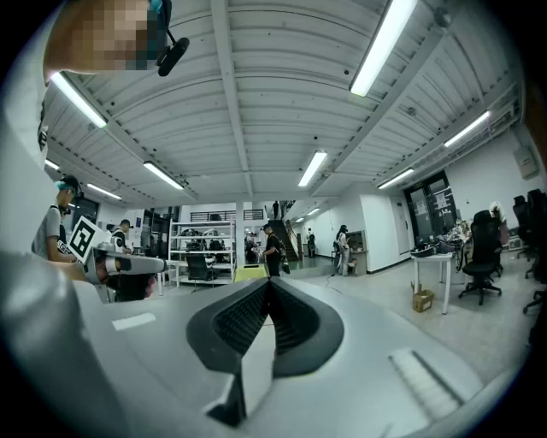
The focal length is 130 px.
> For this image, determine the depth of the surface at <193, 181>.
10.9 feet
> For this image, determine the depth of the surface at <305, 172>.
8.3 feet
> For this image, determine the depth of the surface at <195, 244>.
12.1 feet
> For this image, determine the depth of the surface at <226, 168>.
9.5 feet
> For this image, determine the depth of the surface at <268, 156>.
8.5 feet
